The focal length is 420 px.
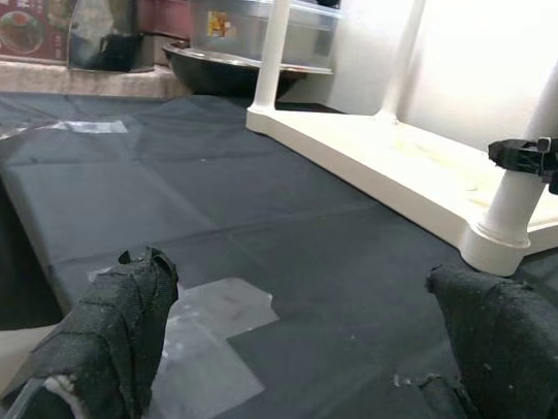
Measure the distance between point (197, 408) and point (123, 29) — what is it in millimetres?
849

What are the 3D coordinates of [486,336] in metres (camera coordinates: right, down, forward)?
(0.039, 0.024, 0.079)

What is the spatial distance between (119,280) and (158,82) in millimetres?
904

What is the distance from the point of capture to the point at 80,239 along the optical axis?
286mm

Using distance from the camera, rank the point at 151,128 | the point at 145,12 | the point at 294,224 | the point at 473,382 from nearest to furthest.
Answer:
the point at 473,382 < the point at 294,224 < the point at 151,128 < the point at 145,12

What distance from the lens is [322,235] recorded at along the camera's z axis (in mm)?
359

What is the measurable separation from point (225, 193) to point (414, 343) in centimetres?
22.2

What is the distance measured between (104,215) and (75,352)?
282mm

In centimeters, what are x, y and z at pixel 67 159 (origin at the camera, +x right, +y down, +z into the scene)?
(-20.2, -4.8, 40.3)

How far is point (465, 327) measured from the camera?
0.087 meters

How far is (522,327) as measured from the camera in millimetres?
70

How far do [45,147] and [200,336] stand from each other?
0.306m

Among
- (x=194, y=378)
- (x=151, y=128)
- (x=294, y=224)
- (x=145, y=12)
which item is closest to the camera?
(x=194, y=378)

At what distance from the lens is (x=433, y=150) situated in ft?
2.061

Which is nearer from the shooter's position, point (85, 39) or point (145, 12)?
point (85, 39)

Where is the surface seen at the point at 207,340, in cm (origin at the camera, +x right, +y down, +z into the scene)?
(-3.8, 6.9, 22.0)

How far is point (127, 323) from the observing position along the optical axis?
0.072 metres

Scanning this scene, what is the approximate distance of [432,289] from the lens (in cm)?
10.6

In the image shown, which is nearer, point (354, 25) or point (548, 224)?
point (548, 224)

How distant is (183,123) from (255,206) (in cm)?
25.3

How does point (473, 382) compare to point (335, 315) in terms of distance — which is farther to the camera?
point (335, 315)

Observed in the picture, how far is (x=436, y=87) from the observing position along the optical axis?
29.45 inches

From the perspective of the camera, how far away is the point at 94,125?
0.503 metres
